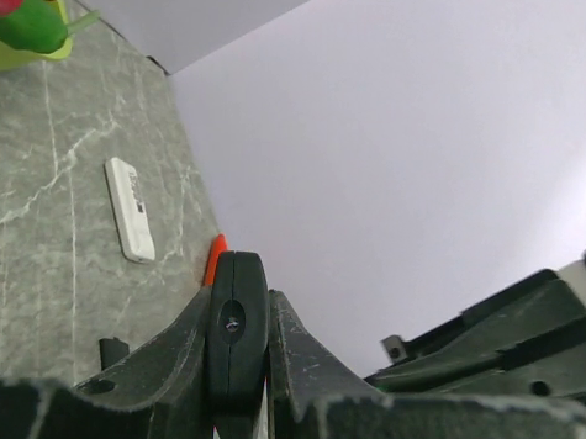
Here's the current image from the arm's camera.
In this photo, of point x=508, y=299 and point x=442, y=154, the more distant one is point x=442, y=154.
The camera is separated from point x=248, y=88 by 91.8 cm.
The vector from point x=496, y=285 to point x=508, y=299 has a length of 58.2 cm.
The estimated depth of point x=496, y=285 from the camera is 77.6 cm.
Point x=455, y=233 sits 79.9 cm from the camera.
